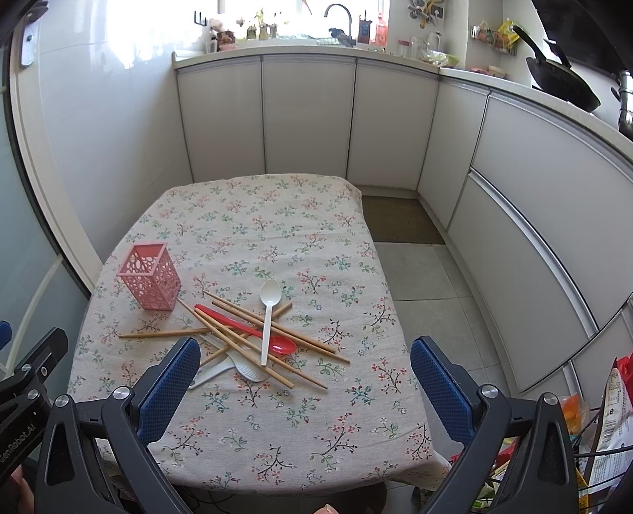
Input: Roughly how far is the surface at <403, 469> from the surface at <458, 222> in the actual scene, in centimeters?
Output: 92.3cm
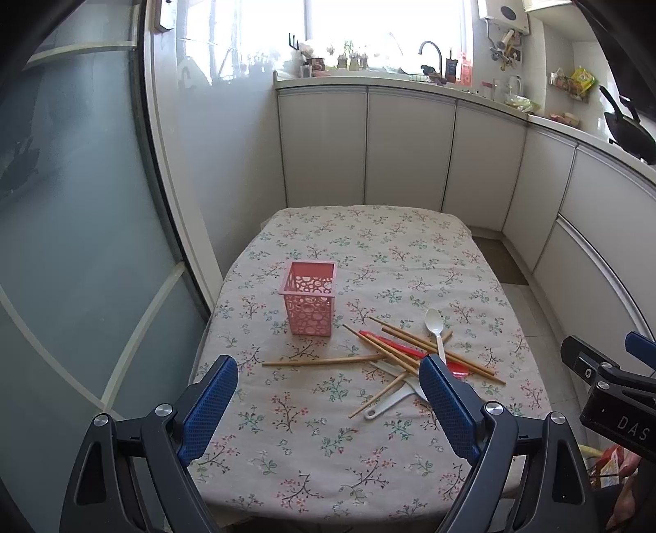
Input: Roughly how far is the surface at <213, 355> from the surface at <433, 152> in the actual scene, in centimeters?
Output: 115.5cm
